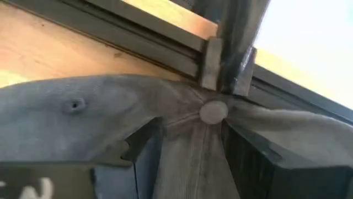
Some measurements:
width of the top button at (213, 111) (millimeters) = 19
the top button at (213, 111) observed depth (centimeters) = 11.6
